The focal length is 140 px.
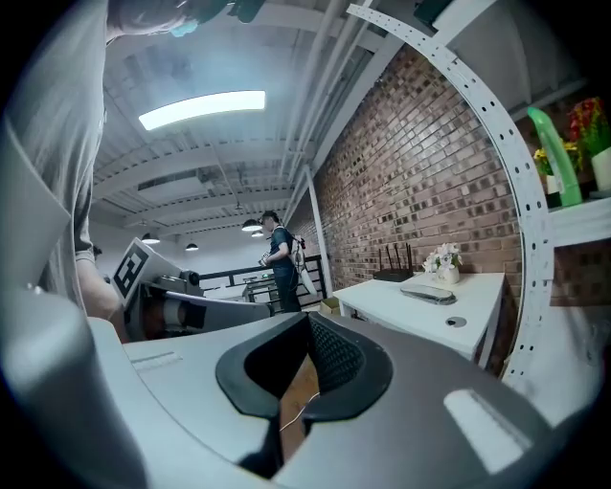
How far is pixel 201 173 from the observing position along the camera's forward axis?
2.272 metres

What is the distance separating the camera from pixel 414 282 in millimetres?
720

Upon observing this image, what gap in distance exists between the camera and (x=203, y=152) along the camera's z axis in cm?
173.0

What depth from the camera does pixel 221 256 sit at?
4493 millimetres

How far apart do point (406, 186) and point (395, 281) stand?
690 millimetres

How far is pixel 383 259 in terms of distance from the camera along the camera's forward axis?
124.1 centimetres

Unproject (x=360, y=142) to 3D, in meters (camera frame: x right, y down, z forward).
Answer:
(0.553, -1.031, 1.204)

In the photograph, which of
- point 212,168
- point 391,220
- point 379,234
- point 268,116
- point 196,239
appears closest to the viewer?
point 391,220

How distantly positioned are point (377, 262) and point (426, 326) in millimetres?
1042

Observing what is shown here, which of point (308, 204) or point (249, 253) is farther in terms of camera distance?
point (249, 253)

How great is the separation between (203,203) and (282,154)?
268.6 cm

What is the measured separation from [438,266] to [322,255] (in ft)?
5.626

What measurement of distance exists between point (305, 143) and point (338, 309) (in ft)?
7.664

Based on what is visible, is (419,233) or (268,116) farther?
(268,116)

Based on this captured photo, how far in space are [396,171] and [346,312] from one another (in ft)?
3.619

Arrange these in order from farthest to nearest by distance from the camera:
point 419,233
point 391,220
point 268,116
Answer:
point 268,116
point 391,220
point 419,233

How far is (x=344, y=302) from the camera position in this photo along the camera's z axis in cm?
83.4

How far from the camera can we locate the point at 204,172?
234.8 cm

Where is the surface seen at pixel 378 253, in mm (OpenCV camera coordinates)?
(703, 86, 1291)

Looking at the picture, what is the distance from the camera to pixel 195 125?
1.364m

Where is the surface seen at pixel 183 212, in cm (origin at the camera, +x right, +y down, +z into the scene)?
(-331.5, -83.1, 317.9)

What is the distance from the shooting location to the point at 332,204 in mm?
1998
